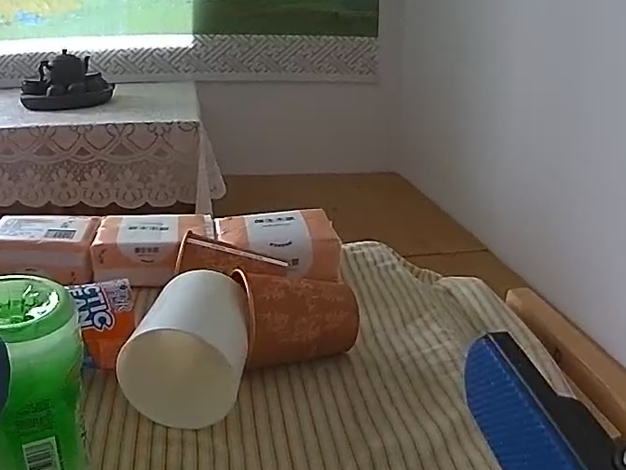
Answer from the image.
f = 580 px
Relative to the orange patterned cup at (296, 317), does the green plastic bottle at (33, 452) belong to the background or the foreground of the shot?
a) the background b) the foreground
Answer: b
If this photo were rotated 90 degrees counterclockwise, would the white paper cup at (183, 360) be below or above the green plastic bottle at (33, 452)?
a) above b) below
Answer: a
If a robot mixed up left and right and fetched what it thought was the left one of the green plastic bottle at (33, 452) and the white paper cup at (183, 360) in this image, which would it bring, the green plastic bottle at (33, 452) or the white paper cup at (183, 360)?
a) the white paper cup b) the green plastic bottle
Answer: a
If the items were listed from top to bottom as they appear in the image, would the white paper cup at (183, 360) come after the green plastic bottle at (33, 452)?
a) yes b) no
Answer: b
